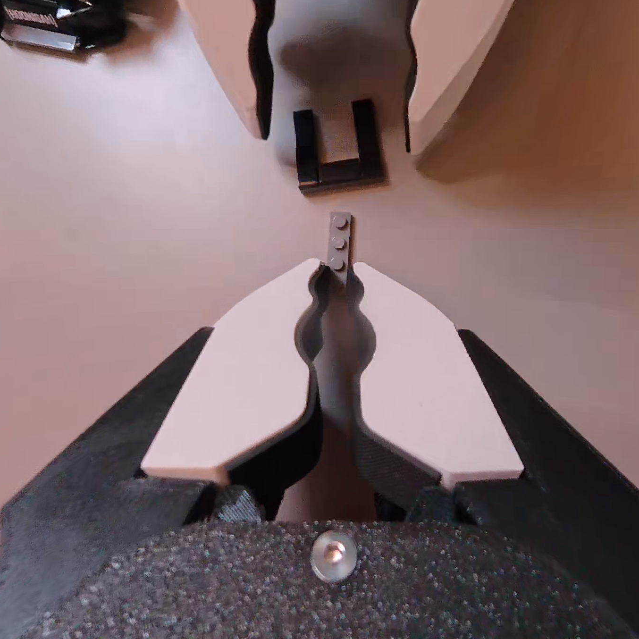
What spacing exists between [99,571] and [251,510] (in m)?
0.020

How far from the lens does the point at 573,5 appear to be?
134mm

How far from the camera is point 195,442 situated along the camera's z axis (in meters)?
0.070

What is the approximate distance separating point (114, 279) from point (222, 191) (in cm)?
5.6

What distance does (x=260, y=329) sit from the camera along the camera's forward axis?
0.313ft

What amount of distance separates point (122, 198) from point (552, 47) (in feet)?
0.594

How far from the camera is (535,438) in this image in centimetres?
6.9

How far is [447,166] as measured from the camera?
142mm

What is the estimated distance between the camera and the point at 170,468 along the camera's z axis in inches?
2.60

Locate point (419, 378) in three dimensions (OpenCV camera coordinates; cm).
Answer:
(2.2, 1.2, 8.1)

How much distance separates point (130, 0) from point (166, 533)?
200mm

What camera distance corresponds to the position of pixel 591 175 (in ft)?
0.443

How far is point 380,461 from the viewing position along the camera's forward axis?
71mm

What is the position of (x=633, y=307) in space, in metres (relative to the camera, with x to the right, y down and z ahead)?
(0.117, -0.005, 0.135)

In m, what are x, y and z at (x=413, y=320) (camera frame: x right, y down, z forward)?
(0.025, 0.000, 0.097)

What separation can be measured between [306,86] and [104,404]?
151mm

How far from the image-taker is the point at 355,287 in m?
0.119
